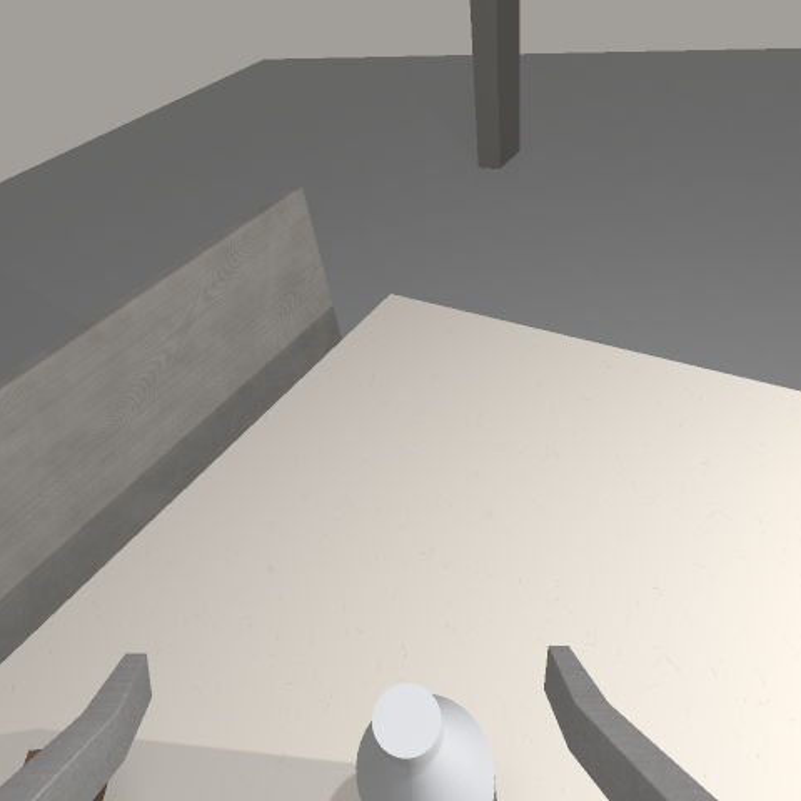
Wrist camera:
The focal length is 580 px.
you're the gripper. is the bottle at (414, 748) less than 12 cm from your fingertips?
No.
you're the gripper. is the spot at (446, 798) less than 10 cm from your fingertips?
No.
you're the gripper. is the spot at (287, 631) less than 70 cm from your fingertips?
Yes.
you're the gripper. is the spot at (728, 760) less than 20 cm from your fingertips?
No.
